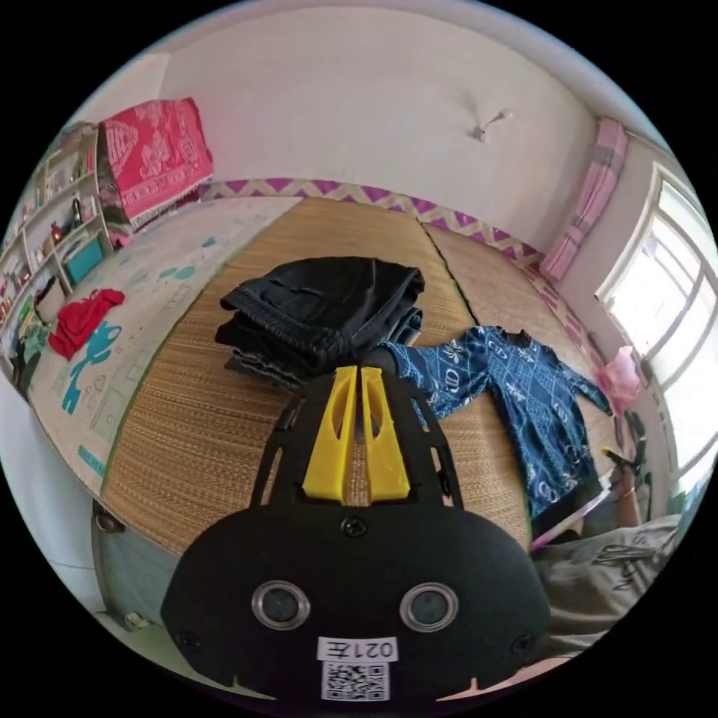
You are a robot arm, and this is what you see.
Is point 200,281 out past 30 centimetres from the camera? Yes.
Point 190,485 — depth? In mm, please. 259 millimetres.
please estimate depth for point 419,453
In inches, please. 2.9 inches.
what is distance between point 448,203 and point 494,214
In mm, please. 474 millimetres.
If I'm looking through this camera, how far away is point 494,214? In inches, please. 55.7 inches.
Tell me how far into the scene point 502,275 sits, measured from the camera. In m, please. 1.191 metres.
